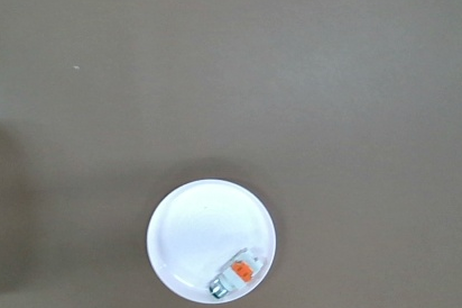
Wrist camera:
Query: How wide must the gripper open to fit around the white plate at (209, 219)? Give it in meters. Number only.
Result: 0.18
